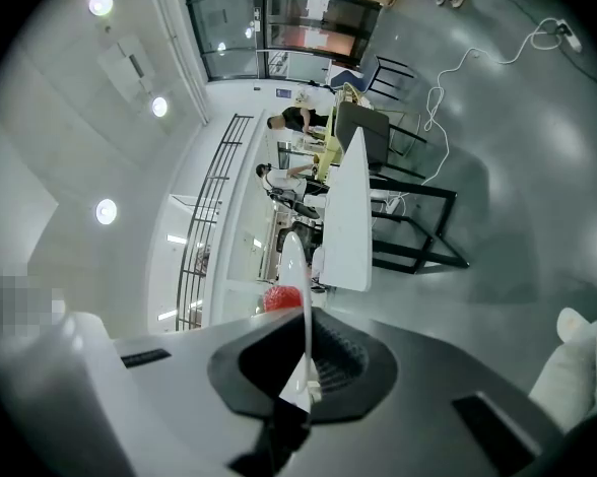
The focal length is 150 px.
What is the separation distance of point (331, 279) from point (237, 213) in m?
3.402

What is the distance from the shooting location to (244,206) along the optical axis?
3.907 m

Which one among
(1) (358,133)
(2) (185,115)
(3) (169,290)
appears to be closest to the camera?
(1) (358,133)

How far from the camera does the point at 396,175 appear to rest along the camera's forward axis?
4.567 ft

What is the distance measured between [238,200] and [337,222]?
3.465 m

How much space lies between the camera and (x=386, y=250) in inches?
25.39

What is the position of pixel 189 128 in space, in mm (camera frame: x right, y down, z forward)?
(-3829, -3743, 3982)

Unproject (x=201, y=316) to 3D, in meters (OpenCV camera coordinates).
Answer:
(-2.306, 1.847, 3.134)

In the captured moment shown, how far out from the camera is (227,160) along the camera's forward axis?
4.096 metres

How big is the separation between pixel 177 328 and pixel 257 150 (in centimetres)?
542.9

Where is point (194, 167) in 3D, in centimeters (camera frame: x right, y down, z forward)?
(-329.0, -217.4, 406.6)

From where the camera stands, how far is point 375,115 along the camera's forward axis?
0.813 metres

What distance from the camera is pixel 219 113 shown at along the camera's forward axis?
427.4 centimetres

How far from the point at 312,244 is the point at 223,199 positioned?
282.1 centimetres

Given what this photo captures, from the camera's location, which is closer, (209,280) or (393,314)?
(393,314)

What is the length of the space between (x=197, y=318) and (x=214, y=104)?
6.723m

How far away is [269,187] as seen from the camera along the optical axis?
2227mm

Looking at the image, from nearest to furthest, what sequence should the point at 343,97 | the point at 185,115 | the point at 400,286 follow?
the point at 400,286, the point at 343,97, the point at 185,115

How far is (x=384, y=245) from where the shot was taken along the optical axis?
64.9cm

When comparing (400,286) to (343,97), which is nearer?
(400,286)

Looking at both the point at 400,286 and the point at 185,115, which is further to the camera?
the point at 185,115

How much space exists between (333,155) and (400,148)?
2.663ft

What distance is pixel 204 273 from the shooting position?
142.47 inches
